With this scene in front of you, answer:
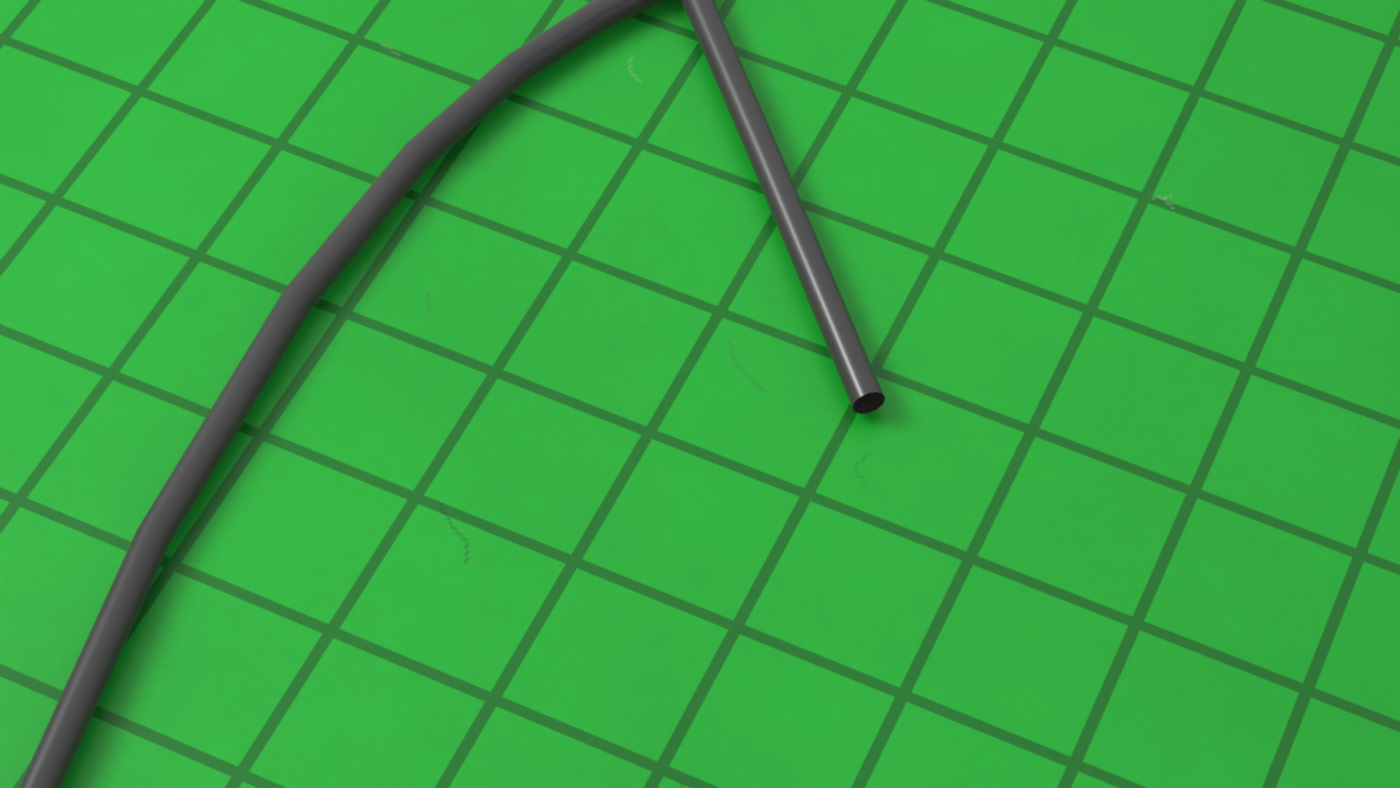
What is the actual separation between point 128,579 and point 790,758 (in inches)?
3.93

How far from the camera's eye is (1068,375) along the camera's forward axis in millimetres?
477

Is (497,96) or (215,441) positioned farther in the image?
(497,96)

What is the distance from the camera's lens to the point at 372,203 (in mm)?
486

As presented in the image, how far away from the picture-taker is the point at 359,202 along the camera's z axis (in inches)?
19.16

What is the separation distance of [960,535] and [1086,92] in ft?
0.31

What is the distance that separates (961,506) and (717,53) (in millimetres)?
96

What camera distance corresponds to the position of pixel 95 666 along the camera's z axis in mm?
432

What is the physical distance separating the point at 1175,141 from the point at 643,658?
0.14 m

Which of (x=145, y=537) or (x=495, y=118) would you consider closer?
(x=145, y=537)

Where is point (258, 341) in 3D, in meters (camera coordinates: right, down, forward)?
(-0.068, -0.008, 0.468)

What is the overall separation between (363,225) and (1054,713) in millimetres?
136

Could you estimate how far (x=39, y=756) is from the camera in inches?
16.64

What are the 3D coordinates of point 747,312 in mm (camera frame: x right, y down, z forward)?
(8, -13, 482)

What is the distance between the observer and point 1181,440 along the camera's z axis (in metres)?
0.47

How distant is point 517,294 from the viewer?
48.3 cm

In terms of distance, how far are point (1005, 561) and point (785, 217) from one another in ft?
0.23

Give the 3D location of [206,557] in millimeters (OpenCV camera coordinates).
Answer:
(-73, 24, 450)

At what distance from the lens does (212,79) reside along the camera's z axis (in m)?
0.51

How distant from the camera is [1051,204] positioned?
499 mm

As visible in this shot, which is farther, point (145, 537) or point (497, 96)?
point (497, 96)
